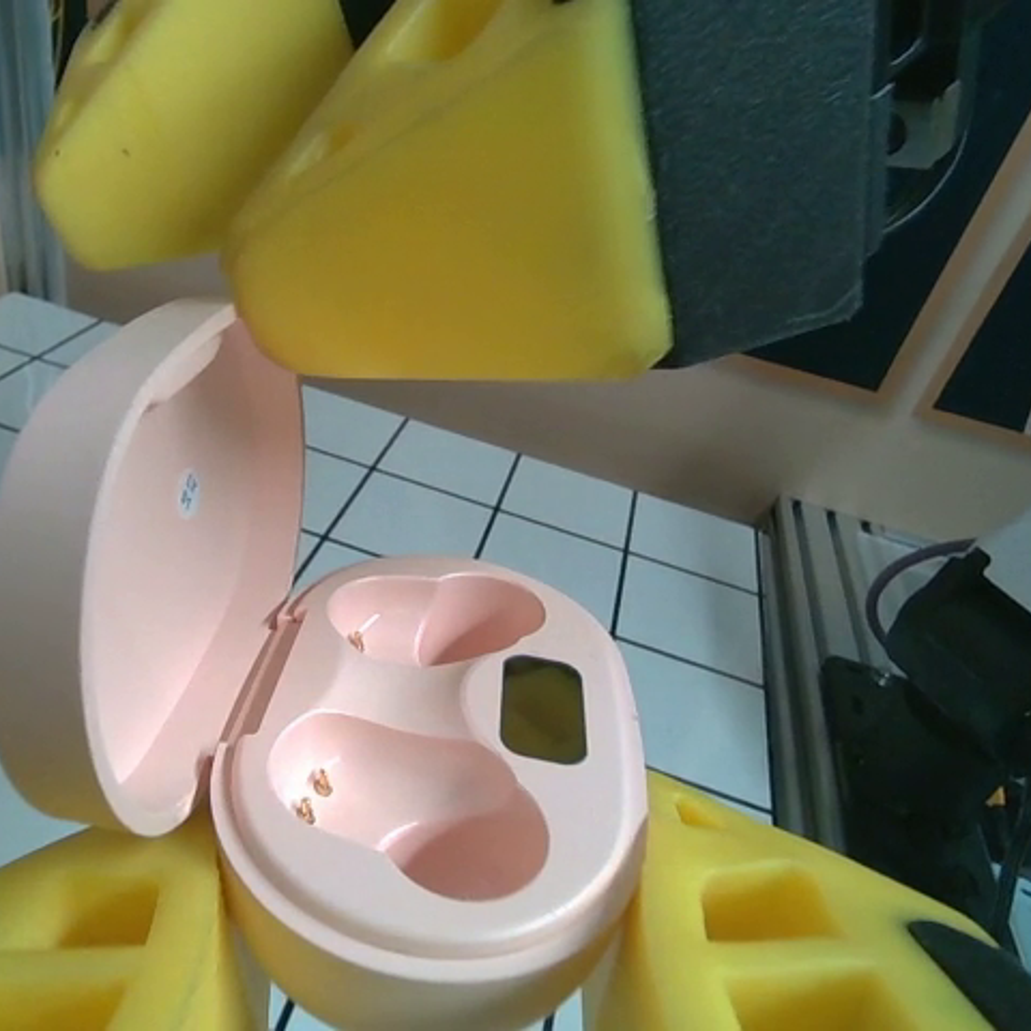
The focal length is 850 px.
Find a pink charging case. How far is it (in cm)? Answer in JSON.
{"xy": [409, 735], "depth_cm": 8.1}
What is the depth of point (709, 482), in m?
0.750
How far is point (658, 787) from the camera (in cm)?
8.3
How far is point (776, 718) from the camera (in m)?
0.511
